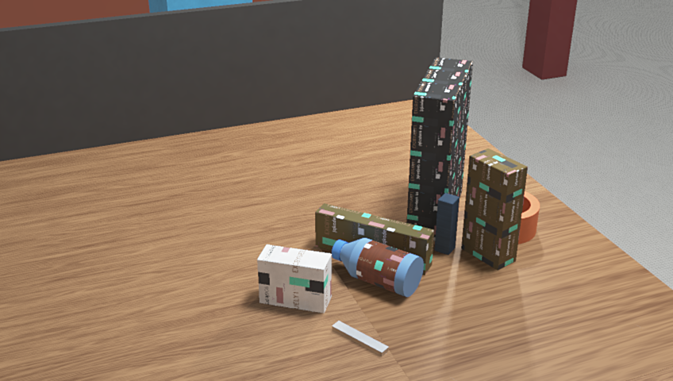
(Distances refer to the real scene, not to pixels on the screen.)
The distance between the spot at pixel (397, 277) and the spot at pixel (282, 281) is 16.0cm.
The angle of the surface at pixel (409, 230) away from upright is 89 deg.
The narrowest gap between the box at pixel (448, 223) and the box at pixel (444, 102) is 0.4cm.
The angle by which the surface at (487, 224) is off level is 90 deg.
